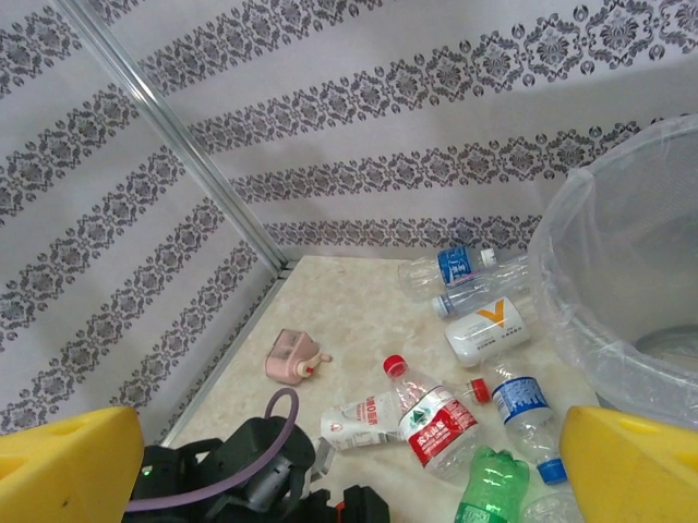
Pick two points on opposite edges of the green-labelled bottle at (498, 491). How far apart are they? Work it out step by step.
True size ≈ 5.5 cm
Edges: (468, 483), (521, 497)
Size in the image = sqrt((521 - 468)^2 + (497 - 483)^2) = 55 px
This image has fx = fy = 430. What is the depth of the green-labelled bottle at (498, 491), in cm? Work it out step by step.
Depth = focal length * true size / size in the image = 430 * 5.5 / 55 = 43.0 cm
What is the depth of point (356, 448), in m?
0.61
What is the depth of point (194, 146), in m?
0.87
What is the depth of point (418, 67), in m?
0.53
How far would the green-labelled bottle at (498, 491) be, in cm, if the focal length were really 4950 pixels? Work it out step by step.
Depth = focal length * true size / size in the image = 4950 * 5.5 / 55 = 495.0 cm
